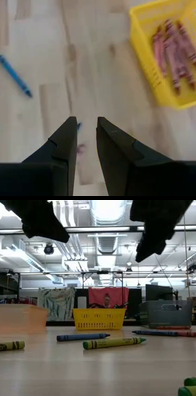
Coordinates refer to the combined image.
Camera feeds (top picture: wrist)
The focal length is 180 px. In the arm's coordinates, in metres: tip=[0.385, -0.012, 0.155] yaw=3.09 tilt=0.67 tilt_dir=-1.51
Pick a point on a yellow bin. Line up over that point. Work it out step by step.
Yellow bin: pixel (194, 49)
Where the gripper would land: (90, 142)
Error right in the image ~ 0.167 m
Error up in the image ~ 0.140 m
Image right, in the arm's axes = (cos(yaw), sin(yaw)) = (cos(3.09), sin(3.09)) = (-0.999, 0.052)
Image up, in the arm's axes = (-sin(yaw), cos(yaw)) = (-0.052, -0.999)
Move = error right * image right + error up * image up = 0.167 * (-0.999, 0.052) + 0.140 * (-0.052, -0.999) = (-0.174, -0.131) m
New position = tip + move = (0.385, -0.012) + (-0.174, -0.131) = (0.211, -0.143) m
Distance to move = sqrt((-0.174)**2 + (-0.131)**2) = 0.218 m
Lined up before moving (within 0.02 m)? 0.218 >= 0.02, so no
